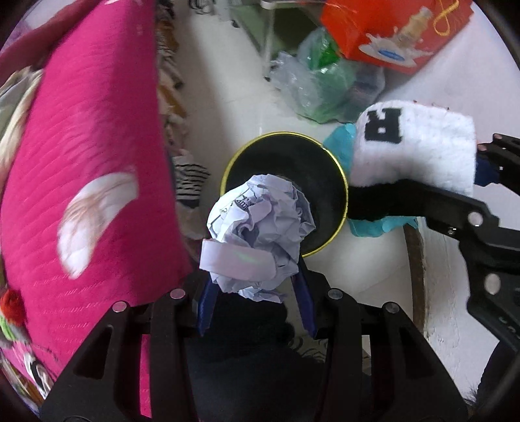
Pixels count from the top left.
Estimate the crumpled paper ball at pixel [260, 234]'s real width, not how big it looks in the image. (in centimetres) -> 5 cm
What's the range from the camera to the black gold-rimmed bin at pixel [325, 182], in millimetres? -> 442 mm
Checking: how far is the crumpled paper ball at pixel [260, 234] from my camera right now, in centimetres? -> 9 cm
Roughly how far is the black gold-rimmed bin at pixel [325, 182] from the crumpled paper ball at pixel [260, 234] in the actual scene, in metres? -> 0.40 m
